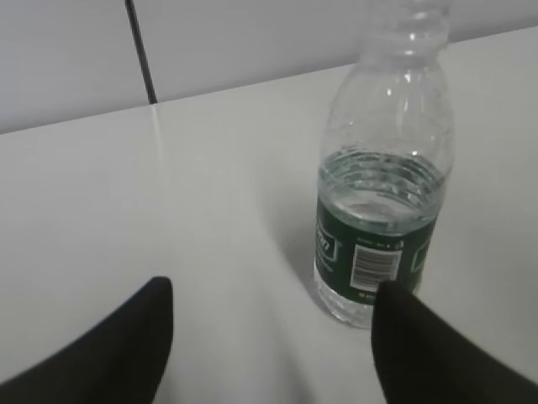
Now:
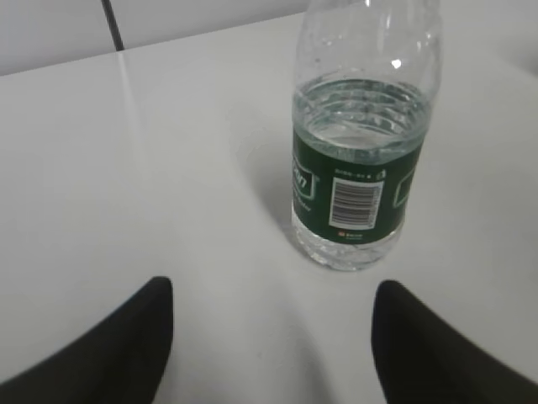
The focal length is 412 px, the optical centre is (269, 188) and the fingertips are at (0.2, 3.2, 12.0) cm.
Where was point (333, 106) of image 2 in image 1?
[354, 176]
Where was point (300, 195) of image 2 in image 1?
[323, 256]
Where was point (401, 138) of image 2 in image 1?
[417, 212]
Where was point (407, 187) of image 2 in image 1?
[423, 254]
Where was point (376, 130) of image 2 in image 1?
[393, 199]
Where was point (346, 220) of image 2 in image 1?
[367, 282]
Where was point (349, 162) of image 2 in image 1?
[369, 232]
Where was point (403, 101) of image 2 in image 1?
[419, 174]
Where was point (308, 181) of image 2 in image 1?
[331, 245]
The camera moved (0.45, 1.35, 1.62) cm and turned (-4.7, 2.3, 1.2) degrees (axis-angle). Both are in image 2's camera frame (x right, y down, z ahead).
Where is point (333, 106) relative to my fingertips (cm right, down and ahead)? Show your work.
Match in image 1: (354, 176)
Lens distortion: small
With the camera's turn undone = (354, 176) rotated by (4.7, -2.3, -1.2) degrees = (337, 141)
Disparity in y = 141 - 106 = 35 px
Pixels from centre = 141 - 188 = -47 px
Depth = (focal length * move down - pixels from centre * move ahead) / disparity = (412 * 1.35 - (-47) * 1.62) / 35 = (556.2 - (-76.14)) / 35 = 632.34 / 35 = 18.1 cm
Right of the camera = (x - centre x) * depth / focal length = (333 - 269) * 18.1 / 412 = 2.8 cm
Down from the camera = (y - centre y) * depth / focal length = (106 - 188) * 18.1 / 412 = -3.6 cm
Offset = (right, down, depth) - fingertips = (2.8, -3.6, 18.1) - (0.2, 3.2, 12.0) = (2.6, -6.8, 6.1) cm
If I closed now, would that point be between the fingertips? no
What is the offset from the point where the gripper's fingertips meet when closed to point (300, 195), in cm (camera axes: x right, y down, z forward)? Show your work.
Match in image 1: (323, 256)
Lens distortion: small
With the camera's turn undone = (323, 256) rotated by (4.7, -2.3, -1.2) degrees = (307, 220)
Disparity in y = 220 - 195 = 25 px
Pixels from centre = 220 - 188 = 32 px
Depth = (focal length * move down - pixels from centre * move ahead) / disparity = (412 * 1.35 - 32 * 1.62) / 25 = (556.2 - 51.84) / 25 = 504.36 / 25 = 20.2 cm
Right of the camera = (x - centre x) * depth / focal length = (300 - 269) * 20.2 / 412 = 1.5 cm
Down from the camera = (y - centre y) * depth / focal length = (195 - 188) * 20.2 / 412 = 0.3 cm
Offset = (right, down, depth) - fingertips = (1.5, 0.3, 20.2) - (0.2, 3.2, 12.0) = (1.3, -2.9, 8.2) cm
If I closed now, would that point be between the fingertips? no
